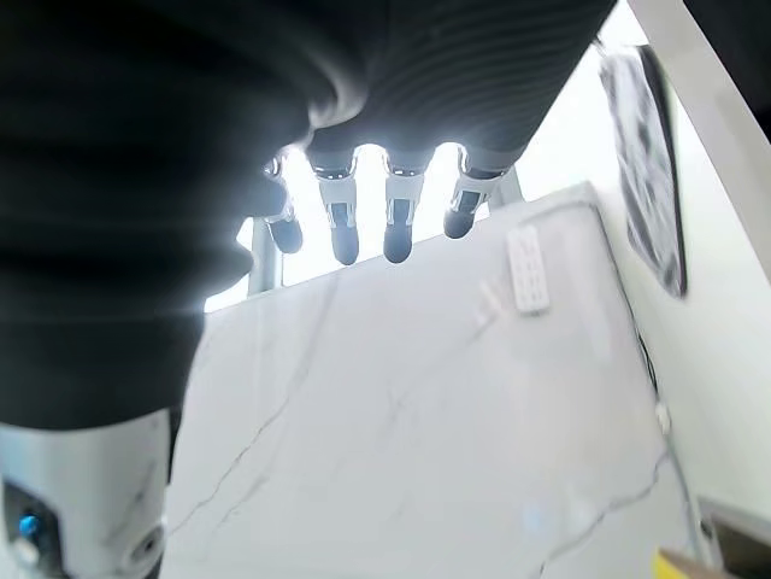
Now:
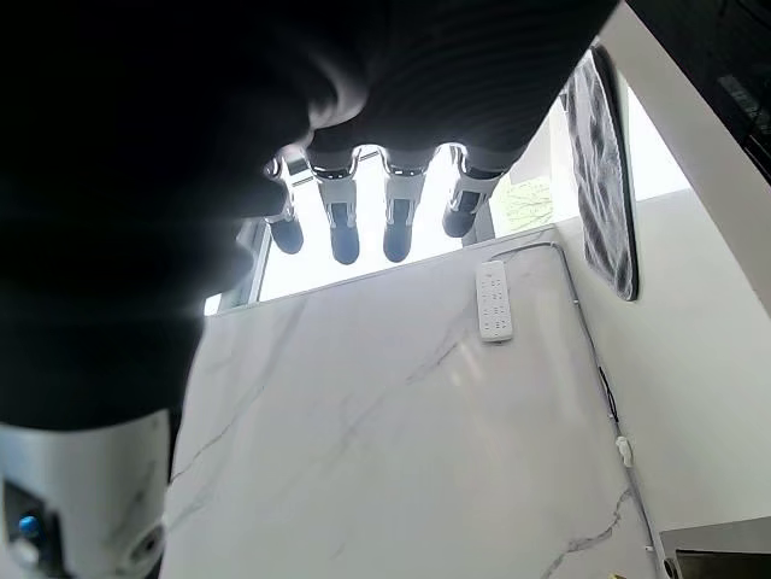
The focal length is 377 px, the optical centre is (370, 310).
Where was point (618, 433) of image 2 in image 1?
[657, 399]
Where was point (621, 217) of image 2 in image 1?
[669, 221]
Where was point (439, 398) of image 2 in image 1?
[478, 371]
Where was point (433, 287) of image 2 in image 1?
[463, 259]
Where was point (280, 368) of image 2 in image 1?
[320, 349]
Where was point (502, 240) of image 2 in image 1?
[533, 203]
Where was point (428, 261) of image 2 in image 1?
hidden
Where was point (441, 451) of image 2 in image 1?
[484, 421]
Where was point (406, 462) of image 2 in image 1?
[451, 432]
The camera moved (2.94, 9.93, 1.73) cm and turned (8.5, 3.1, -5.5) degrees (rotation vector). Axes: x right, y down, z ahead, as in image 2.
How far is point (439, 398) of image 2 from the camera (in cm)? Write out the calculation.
In image 1: (478, 371)
Lens distortion: small
With the camera's turn undone = (478, 371) rotated by (-8.5, -3.1, 5.5) degrees = (451, 438)
Parallax in y = 438 - 398 = 40 px
Pixels from centre = 438 - 310 = 128 px
Depth = (focal length * move down - pixels from centre * move ahead) / parallax = (377 * 9.93 - 128 * 1.73) / 40 = (3743.61 - 221.44) / 40 = 3522.17 / 40 = 88.1 cm
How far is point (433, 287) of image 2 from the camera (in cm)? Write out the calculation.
In image 1: (463, 259)
Lens distortion: small
With the camera's turn undone = (463, 259) rotated by (-8.5, -3.1, 5.5) degrees = (443, 323)
Parallax in y = 323 - 287 = 36 px
Pixels from centre = 323 - 310 = 13 px
Depth = (focal length * move down - pixels from centre * move ahead) / parallax = (377 * 9.93 - 13 * 1.73) / 36 = (3743.61 - 22.49) / 36 = 3721.12 / 36 = 103.4 cm
